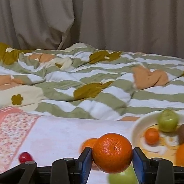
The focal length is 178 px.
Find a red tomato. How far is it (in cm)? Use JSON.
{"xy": [25, 157], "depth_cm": 33.1}
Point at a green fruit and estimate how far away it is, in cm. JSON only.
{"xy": [167, 120], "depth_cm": 38.8}
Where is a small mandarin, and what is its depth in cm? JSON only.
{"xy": [152, 135], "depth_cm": 37.2}
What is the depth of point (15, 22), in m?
1.227
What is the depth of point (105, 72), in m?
1.050
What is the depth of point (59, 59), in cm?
116.1
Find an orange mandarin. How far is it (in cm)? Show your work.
Pixel: (113, 152)
Endpoints: (112, 133), (112, 173)
Size in the image = 173 − 133 = 40 px
Actual size ≈ 3.2 cm
Distance = focal length × actual size / size in the image = 178 × 3.2 / 40 = 14.2 cm
